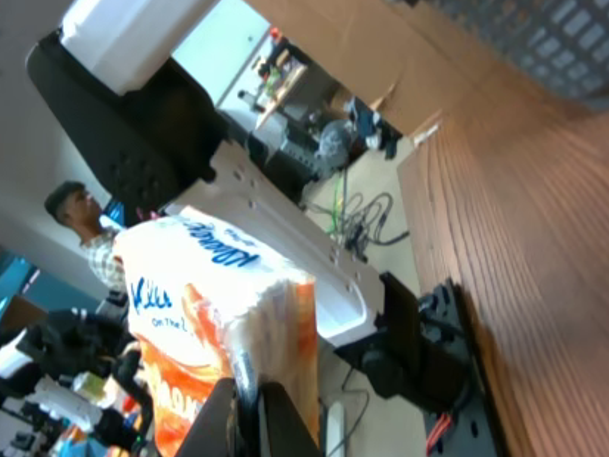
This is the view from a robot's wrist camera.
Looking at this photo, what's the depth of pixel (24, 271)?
around 4.77m
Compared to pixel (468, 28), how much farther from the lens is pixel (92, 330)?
around 0.60m
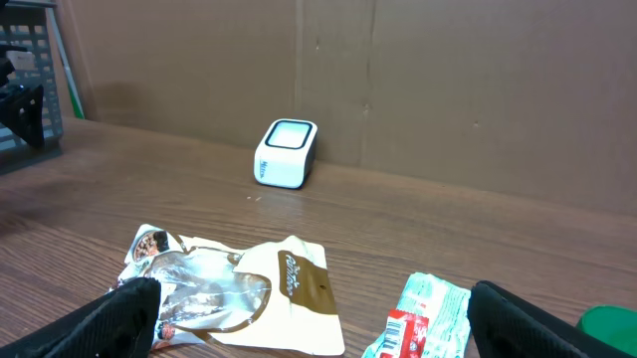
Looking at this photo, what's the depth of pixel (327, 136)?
around 0.67m
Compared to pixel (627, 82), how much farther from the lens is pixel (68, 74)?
around 0.46m
